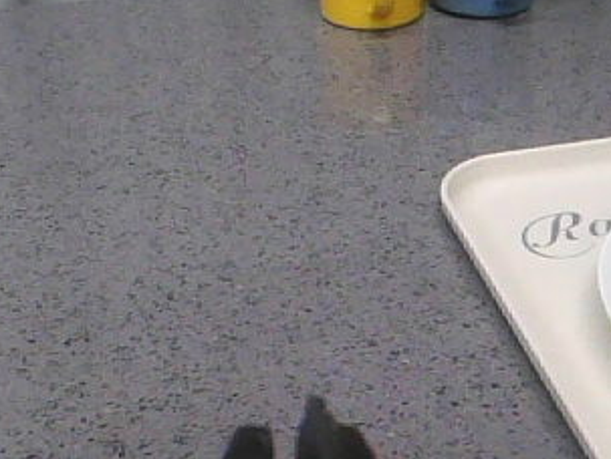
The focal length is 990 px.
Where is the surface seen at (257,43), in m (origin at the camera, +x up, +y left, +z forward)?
(0.115, 0.030, 0.616)

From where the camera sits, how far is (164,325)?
378 mm

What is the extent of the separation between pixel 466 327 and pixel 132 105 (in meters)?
0.256

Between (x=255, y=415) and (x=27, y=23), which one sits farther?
(x=27, y=23)

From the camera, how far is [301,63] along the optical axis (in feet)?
1.935

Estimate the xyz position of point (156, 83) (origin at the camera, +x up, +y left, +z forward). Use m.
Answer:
(0.084, 0.086, 0.571)

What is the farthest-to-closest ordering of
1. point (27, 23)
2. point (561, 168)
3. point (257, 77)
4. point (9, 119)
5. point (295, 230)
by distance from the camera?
point (27, 23)
point (257, 77)
point (9, 119)
point (561, 168)
point (295, 230)

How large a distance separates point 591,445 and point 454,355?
0.220 ft

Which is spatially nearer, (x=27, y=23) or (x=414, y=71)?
(x=414, y=71)

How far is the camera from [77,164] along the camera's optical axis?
19.30 inches

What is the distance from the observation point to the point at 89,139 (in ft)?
1.682

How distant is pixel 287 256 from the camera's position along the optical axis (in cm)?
41.6

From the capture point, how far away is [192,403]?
1.115 ft

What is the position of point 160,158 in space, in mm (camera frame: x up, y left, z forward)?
(36, 72, 494)

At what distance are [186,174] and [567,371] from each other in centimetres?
21.4

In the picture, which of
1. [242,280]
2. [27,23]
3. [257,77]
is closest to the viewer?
[242,280]

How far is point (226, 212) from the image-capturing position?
17.60 inches

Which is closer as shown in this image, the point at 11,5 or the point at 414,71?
the point at 414,71

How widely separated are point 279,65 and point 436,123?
11.8cm

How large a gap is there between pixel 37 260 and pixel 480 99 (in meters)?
0.255

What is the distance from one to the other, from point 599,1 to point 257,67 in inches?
9.34

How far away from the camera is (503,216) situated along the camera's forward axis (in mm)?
434

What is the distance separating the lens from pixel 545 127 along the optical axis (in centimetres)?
50.8
